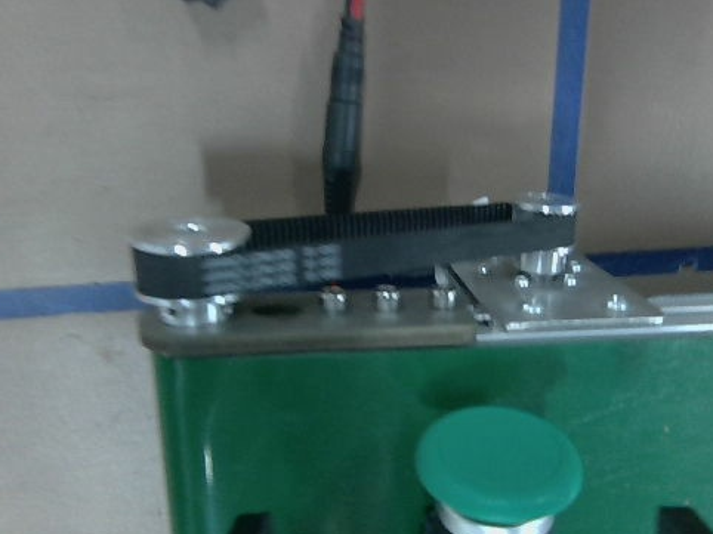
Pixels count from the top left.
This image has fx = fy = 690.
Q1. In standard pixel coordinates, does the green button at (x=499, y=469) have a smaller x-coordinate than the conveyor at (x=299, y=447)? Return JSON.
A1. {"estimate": "no"}

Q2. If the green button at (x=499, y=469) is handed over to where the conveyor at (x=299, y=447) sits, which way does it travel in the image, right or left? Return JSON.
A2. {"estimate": "left"}

